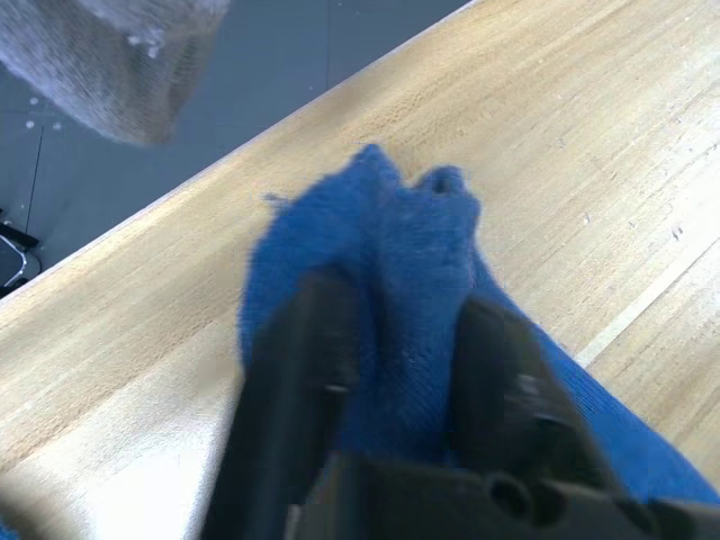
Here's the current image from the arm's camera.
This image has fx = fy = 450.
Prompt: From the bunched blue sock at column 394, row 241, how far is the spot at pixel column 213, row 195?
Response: 8.3cm

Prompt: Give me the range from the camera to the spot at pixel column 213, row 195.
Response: 14.8cm

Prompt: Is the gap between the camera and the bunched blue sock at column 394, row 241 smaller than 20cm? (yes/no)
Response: Yes

